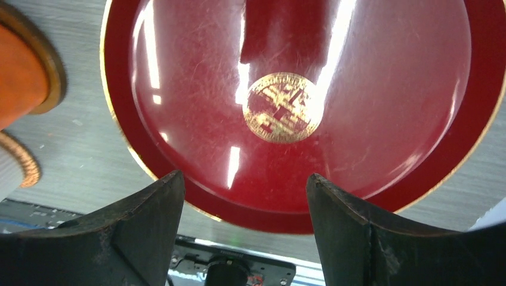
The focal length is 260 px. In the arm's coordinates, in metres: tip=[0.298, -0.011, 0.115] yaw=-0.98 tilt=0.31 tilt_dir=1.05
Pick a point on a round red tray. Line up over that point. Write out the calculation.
Round red tray: at (268, 92)
Going straight down, the gripper lands at: (261, 105)
Gap right in the picture ≈ 0.006 m
Gap up in the picture ≈ 0.013 m
Picture right, in the arm's axes = (cos(yaw), sin(yaw)) = (cos(-0.98), sin(-0.98)) = (0.557, -0.830)
Picture up, in the arm's axes = (-sin(yaw), cos(yaw)) = (0.830, 0.557)
Move = gap right × picture right + gap up × picture up = 0.006 × (0.557, -0.830) + 0.013 × (0.830, 0.557) = (0.014, 0.002) m
Goal = tip + move = (0.298, -0.011) + (0.014, 0.002) = (0.312, -0.009) m
Distance to move = √(0.014² + 0.002²) = 0.014 m
Lined up before the move (within 0.02 m)? 0.014 < 0.02, so yes
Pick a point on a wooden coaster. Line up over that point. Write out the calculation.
Wooden coaster: at (13, 147)
Going straight down, the gripper lands at: (261, 105)
Gap right in the picture ≈ -0.301 m
Gap up in the picture ≈ -0.079 m
Picture right, in the arm's axes = (cos(yaw), sin(yaw)) = (cos(-0.98), sin(-0.98)) = (0.557, -0.830)
Picture up, in the arm's axes = (-sin(yaw), cos(yaw)) = (0.830, 0.557)
Move = gap right × picture right + gap up × picture up = -0.301 × (0.557, -0.830) + (-0.079) × (0.830, 0.557) = (-0.233, 0.206) m
Goal = tip + move = (0.298, -0.011) + (-0.233, 0.206) = (0.065, 0.195) m
Distance to move = √((-0.233)² + 0.206²) = 0.311 m
Lined up before the move (within 0.02 m)? 0.311 ≥ 0.02, so no
